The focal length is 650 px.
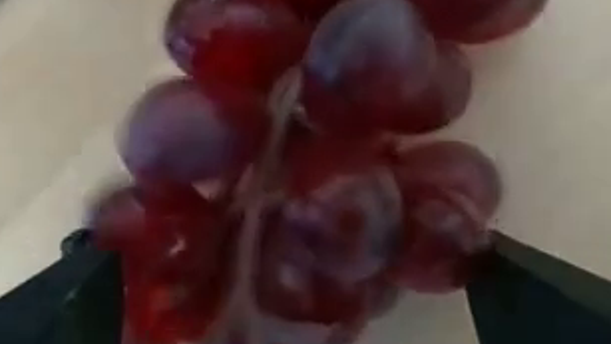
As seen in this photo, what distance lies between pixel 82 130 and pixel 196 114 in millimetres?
57

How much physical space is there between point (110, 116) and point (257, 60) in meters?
0.054

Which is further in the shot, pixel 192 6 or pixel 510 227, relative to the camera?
pixel 510 227

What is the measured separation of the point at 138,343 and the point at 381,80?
0.055 metres

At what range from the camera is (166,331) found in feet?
0.321

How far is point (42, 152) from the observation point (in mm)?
137

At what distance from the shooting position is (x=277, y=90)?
97 millimetres

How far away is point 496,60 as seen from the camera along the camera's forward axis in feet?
0.413

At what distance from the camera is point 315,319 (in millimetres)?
93

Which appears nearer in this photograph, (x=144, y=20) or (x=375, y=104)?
(x=375, y=104)

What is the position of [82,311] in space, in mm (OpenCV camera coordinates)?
(-28, 17, 79)

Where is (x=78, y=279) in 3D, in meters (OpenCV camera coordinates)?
(-0.030, 0.014, 0.082)

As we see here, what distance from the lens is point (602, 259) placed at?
0.383 feet

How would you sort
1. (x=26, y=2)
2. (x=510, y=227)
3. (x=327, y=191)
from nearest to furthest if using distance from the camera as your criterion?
(x=327, y=191) < (x=510, y=227) < (x=26, y=2)

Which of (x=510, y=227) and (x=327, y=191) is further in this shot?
(x=510, y=227)

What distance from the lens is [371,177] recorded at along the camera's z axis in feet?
0.293

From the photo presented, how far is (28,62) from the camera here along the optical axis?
0.467 ft

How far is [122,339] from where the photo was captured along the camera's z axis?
3.88 inches

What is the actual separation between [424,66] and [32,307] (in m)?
0.059

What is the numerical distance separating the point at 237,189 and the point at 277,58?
21 mm

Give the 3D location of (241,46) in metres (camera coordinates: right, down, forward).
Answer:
(-0.010, -0.019, 0.096)

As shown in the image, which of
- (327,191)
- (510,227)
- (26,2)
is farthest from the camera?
(26,2)
